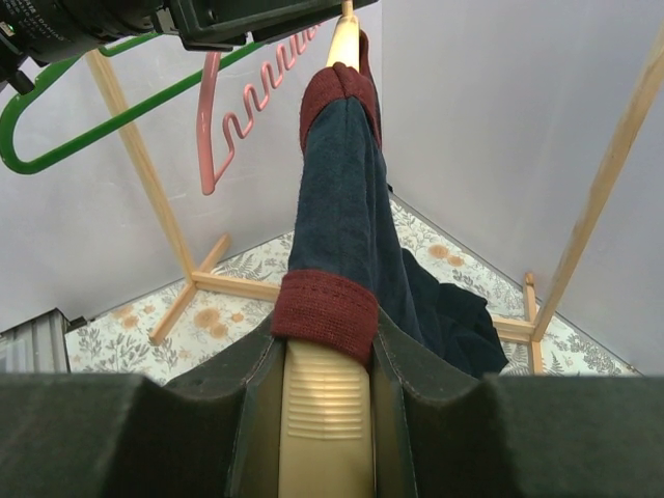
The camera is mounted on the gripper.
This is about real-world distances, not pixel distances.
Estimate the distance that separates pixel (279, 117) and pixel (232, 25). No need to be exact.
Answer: 61 cm
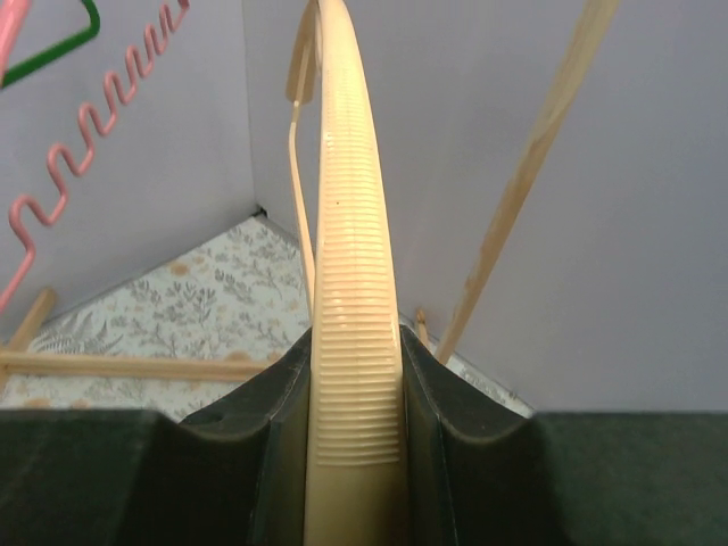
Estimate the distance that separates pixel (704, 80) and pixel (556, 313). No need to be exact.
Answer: 30 cm
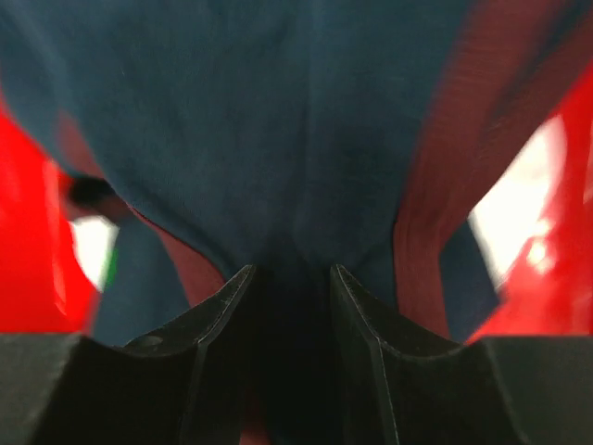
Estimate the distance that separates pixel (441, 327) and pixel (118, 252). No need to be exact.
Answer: 15 cm
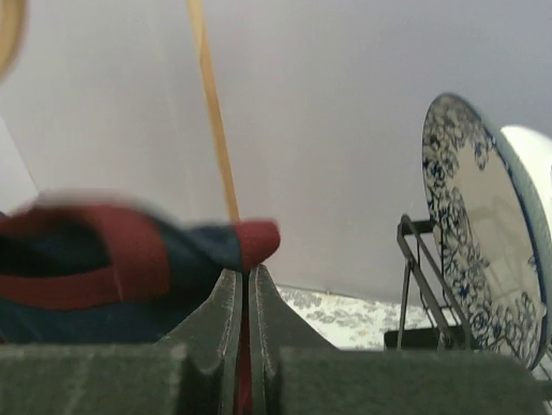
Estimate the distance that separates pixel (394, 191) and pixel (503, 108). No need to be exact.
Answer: 17 cm
